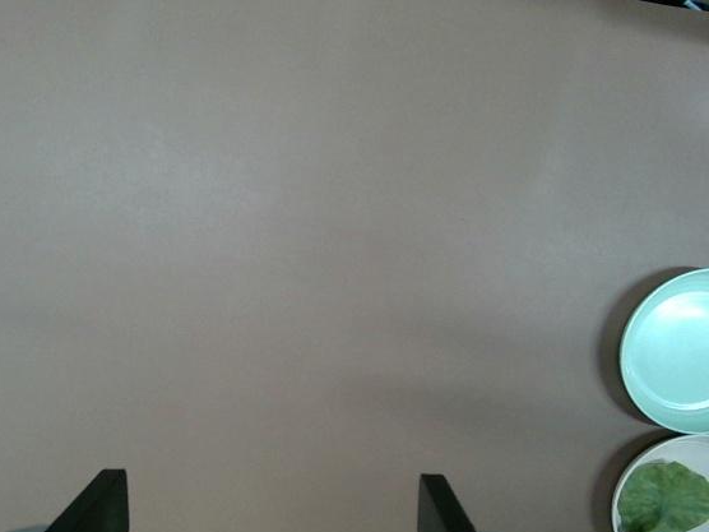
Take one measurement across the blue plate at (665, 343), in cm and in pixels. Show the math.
True span: about 16.8 cm
Opposite edges: (664, 285), (664, 425)
Apparent span = 425 - 285 = 140 px
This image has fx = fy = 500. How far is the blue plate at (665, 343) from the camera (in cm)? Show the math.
Depth = focal length * true span / apparent span = 500 * 16.8 / 140 = 60.0 cm
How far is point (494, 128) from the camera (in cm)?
56.9
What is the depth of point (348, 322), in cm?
60.2
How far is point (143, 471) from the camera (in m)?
0.63
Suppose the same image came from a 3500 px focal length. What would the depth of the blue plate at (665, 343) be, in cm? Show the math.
Depth = focal length * true span / apparent span = 3500 * 16.8 / 140 = 420.0 cm
